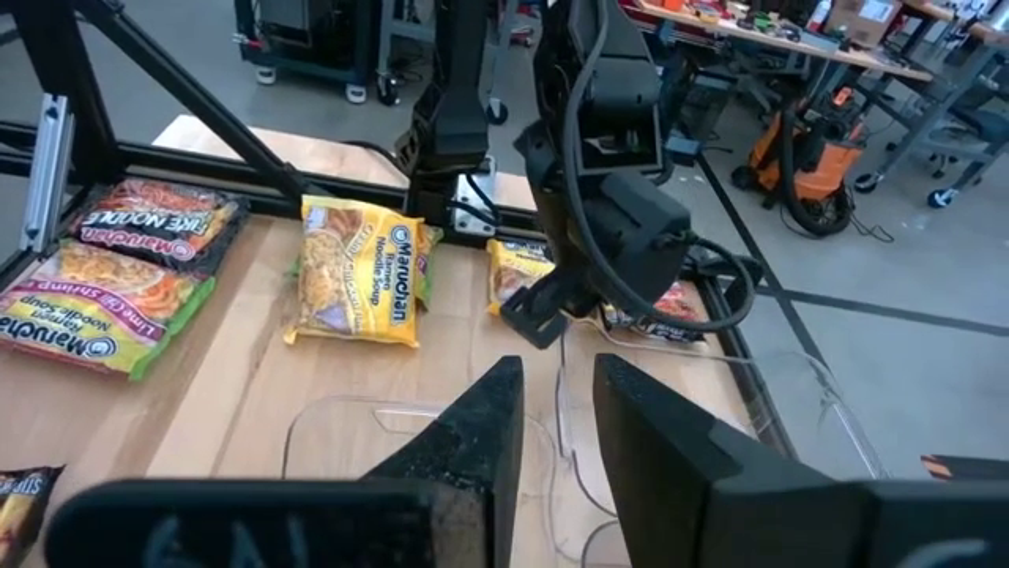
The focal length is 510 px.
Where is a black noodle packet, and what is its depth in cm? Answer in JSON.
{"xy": [166, 223], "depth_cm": 50.0}
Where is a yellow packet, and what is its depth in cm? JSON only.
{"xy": [358, 245], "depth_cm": 49.1}
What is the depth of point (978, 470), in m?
1.731
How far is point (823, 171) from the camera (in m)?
2.582
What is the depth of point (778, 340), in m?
2.005
